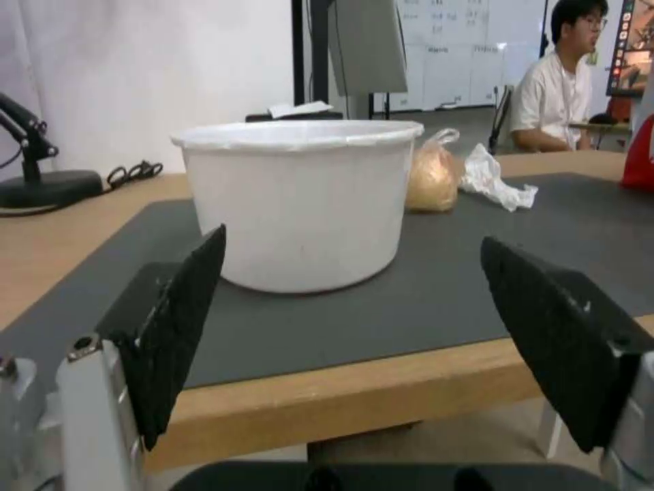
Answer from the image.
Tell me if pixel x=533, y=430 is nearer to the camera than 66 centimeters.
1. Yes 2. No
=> 2
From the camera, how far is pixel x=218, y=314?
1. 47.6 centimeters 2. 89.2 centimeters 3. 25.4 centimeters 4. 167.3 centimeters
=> 3
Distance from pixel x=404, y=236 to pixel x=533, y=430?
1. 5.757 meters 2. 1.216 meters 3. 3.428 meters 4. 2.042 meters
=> 2
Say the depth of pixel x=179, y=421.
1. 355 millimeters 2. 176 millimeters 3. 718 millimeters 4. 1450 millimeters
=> 2
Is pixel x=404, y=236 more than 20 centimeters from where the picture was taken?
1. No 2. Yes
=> 2
